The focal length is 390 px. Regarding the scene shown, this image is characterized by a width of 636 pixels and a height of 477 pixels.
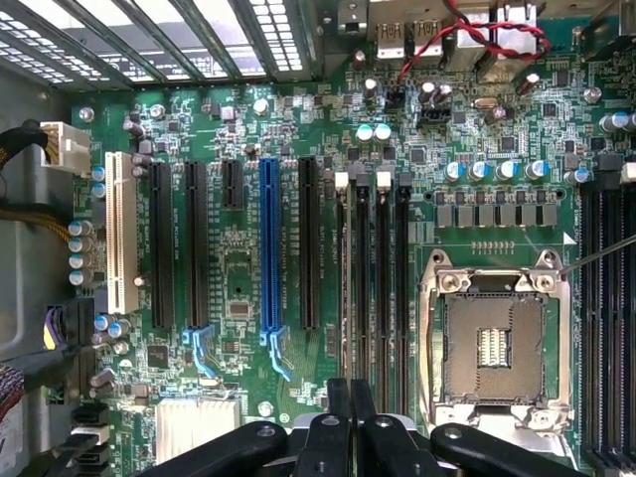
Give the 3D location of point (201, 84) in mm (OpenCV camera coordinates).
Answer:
(-64, -87, 214)

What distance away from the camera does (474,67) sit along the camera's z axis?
0.199 meters

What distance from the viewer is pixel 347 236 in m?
0.202

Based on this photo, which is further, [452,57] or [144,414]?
[144,414]

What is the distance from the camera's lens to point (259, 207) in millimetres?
207

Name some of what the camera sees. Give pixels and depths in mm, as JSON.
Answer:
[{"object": "motherboard", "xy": [238, 328], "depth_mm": 217}]

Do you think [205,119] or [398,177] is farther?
[205,119]

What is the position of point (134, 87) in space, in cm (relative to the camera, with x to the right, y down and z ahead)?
(-10.2, -8.7, 21.6)

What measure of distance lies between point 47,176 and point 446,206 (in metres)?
0.216

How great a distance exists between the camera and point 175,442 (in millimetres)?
210

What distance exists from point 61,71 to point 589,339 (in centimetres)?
29.9

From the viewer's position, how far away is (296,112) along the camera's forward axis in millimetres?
212

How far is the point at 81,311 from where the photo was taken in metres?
0.211

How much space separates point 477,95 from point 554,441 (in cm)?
18.0

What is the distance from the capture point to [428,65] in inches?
8.00

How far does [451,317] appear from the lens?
0.205m

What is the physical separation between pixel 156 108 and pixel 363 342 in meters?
0.171

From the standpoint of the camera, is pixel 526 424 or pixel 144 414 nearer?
pixel 526 424
